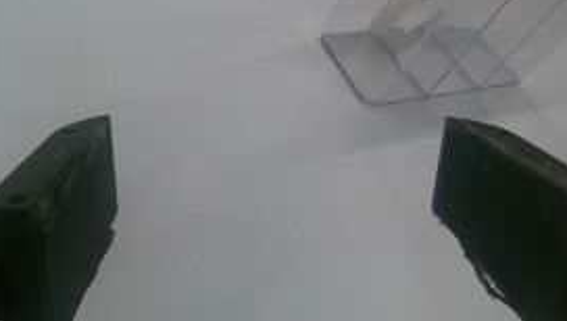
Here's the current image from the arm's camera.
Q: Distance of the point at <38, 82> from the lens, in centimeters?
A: The camera is 19.2 cm from the point at <38, 82>.
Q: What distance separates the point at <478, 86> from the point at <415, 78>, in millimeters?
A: They're about 63 mm apart.
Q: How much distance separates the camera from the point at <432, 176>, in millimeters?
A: The camera is 233 mm from the point at <432, 176>.
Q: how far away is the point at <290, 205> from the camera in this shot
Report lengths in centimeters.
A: 19.6 cm or so.
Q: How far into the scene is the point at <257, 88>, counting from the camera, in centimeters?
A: Somewhere near 23.2 cm.
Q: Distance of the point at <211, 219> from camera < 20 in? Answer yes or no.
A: yes
